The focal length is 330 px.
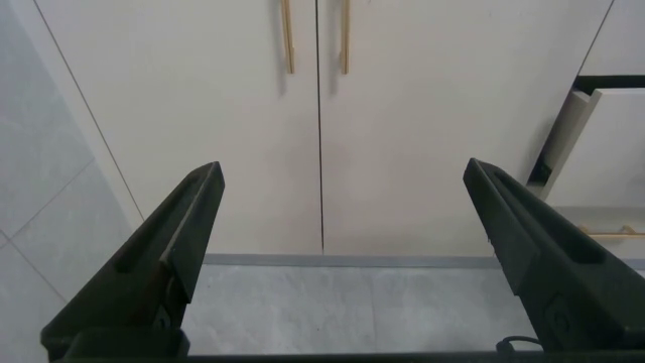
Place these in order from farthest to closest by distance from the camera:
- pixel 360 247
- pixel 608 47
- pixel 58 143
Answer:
pixel 360 247
pixel 58 143
pixel 608 47

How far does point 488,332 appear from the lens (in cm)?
78.6

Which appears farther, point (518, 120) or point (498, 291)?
point (498, 291)

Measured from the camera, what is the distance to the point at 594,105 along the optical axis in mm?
485

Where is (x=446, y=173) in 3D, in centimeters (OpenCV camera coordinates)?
(24.1, -2.5, 63.0)

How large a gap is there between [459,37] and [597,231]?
55.3 cm

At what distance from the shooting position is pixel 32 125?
520mm

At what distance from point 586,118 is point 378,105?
0.316 metres

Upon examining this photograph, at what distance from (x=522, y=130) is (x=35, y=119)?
0.812 metres

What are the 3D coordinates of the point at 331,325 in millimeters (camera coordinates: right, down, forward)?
(24, 339, 804)

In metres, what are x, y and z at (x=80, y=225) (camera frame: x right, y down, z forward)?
(-0.459, 0.073, 0.618)

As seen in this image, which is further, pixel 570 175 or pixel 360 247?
pixel 360 247

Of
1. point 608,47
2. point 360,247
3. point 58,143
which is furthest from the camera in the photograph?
point 360,247

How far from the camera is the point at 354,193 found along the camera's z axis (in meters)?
0.666

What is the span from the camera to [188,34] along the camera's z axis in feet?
1.574

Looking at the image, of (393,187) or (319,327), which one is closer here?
(393,187)

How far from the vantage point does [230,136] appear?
586 mm

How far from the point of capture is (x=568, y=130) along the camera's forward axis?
21.70 inches

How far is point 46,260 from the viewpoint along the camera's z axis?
55.5 cm

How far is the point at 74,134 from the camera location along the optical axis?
584mm

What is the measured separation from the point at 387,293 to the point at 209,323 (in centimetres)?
45.9

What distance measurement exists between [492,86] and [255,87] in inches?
14.94

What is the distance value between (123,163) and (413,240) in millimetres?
626
